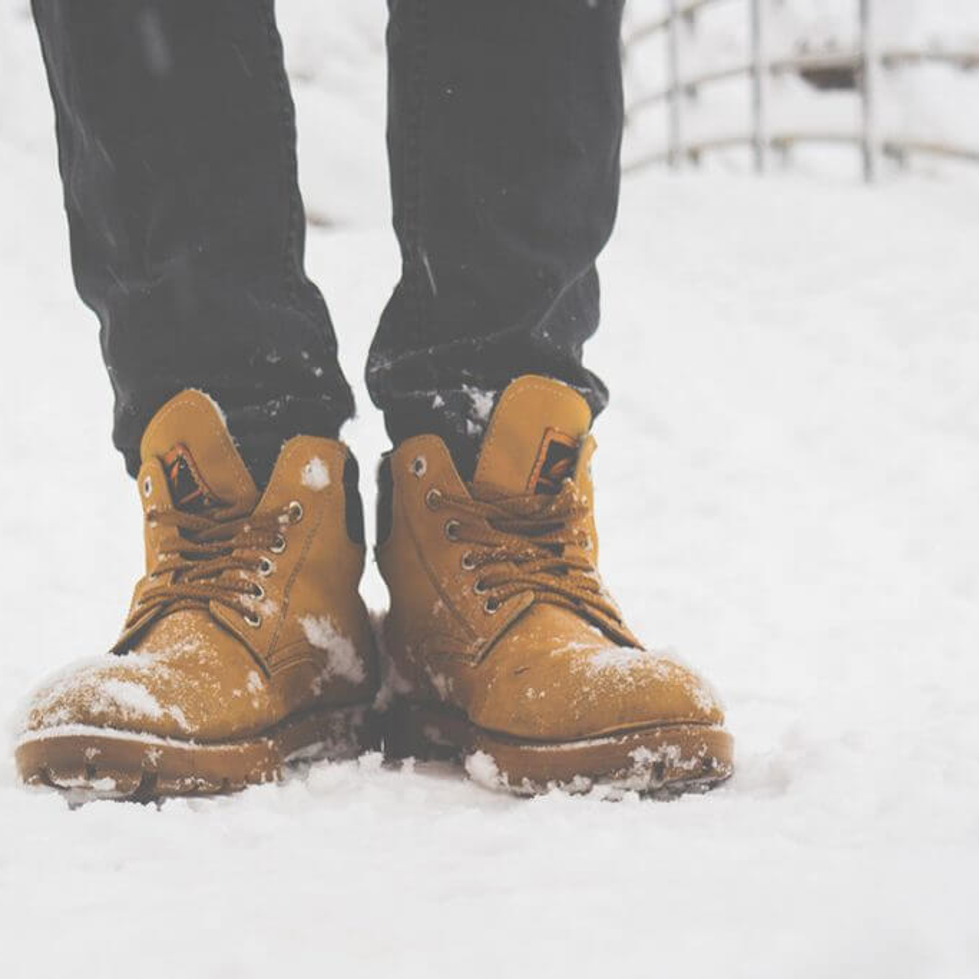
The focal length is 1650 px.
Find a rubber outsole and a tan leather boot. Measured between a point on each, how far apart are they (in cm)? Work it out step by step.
Rubber outsole: at (566, 760), depth ≈ 74.3 cm
Tan leather boot: at (526, 619), depth ≈ 81.3 cm
Offset in the image plane ≈ 5.9 cm
Depth offset = 81.3 − 74.3 = 7.0 cm
Distance = √(offset in the image plane² + depth offset²) = √(5.9² + 7.0²) = 9.2 cm
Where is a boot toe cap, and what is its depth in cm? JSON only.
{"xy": [151, 697], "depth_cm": 74.5}
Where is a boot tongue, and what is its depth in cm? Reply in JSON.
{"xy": [531, 439], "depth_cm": 82.9}
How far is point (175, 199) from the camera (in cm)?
81.5
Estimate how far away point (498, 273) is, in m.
0.815
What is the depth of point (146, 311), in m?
0.831
